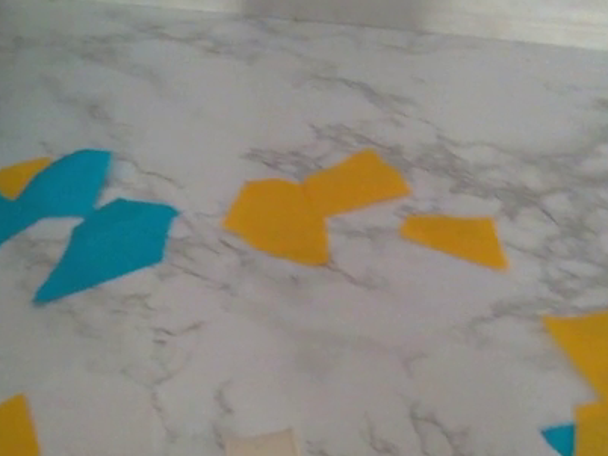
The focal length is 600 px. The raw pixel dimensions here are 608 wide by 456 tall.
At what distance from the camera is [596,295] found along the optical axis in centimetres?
33.8

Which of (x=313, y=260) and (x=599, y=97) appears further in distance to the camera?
(x=599, y=97)

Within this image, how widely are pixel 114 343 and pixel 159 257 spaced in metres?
0.063

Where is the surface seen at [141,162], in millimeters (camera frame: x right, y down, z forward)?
(-115, -46, 427)

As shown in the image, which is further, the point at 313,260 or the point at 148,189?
the point at 148,189

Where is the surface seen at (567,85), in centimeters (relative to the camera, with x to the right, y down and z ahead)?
(19.8, -10.7, 45.6)

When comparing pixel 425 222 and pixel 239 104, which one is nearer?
pixel 425 222

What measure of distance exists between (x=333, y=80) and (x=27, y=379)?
30.5 cm

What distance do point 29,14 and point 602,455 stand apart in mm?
573

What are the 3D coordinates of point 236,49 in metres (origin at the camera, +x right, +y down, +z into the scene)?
(-0.056, -0.147, 0.507)

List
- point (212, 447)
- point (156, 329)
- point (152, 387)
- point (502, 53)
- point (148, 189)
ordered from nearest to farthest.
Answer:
point (212, 447)
point (152, 387)
point (156, 329)
point (148, 189)
point (502, 53)

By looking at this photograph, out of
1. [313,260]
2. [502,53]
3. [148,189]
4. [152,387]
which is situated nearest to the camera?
[152,387]

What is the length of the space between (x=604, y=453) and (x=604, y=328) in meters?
0.072

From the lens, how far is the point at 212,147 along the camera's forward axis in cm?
43.3

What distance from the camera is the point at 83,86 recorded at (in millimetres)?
486

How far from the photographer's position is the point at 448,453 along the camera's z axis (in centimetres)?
28.3

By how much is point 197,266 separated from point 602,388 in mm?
237

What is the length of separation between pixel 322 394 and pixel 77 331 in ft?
0.483

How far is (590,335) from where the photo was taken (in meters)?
0.320

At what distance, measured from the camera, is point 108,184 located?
0.414 meters

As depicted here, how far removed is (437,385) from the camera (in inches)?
12.09

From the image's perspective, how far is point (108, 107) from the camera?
46.8 cm

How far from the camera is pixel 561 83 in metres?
0.458
